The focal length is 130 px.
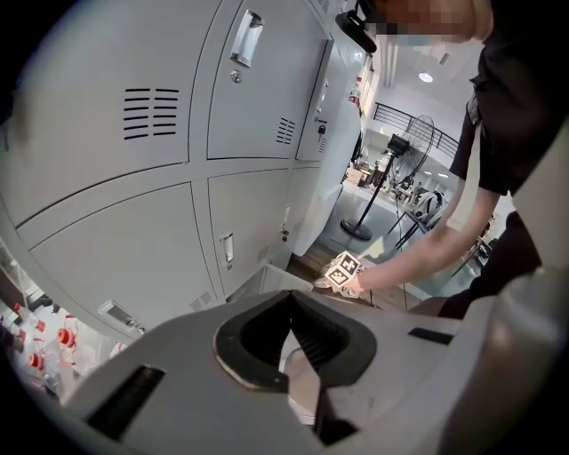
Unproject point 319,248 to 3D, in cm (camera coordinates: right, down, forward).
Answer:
(30.8, 21.3, 123.4)

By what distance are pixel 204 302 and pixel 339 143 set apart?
94.7 cm

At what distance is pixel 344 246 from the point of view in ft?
4.239

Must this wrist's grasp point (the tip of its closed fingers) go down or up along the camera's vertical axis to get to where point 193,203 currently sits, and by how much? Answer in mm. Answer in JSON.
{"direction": "up", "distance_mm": 93}

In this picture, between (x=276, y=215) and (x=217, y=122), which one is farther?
(x=276, y=215)

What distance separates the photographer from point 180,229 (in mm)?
201

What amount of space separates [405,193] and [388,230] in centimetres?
399.5

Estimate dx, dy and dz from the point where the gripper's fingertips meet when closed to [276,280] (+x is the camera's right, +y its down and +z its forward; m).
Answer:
(-0.069, 0.253, 0.610)

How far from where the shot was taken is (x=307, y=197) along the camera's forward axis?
0.691 metres

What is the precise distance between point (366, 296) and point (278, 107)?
1.241 meters

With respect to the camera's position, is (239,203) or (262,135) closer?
(262,135)

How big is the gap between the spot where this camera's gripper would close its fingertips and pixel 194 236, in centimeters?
23.1

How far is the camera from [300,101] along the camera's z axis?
284 millimetres

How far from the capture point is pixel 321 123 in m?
0.362

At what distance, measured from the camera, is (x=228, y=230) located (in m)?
0.316

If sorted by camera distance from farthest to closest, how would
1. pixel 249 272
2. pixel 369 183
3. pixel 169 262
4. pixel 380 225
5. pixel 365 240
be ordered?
pixel 369 183, pixel 380 225, pixel 365 240, pixel 249 272, pixel 169 262

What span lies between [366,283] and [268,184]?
405 millimetres

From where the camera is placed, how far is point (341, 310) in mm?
69

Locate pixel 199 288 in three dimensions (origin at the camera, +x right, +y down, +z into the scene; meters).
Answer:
(-0.237, 0.170, 0.307)

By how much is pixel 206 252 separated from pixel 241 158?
0.733ft

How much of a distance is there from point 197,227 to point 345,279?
408mm

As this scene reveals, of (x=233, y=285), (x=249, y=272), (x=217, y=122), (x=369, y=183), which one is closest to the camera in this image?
(x=217, y=122)

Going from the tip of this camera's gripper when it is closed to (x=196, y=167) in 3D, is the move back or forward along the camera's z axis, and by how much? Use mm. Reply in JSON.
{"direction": "forward", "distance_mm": 70}

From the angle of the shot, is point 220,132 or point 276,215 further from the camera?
point 276,215

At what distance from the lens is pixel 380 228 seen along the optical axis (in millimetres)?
1819

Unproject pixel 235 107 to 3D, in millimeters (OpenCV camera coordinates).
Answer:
(-87, -198, 173)

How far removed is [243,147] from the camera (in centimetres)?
23.5
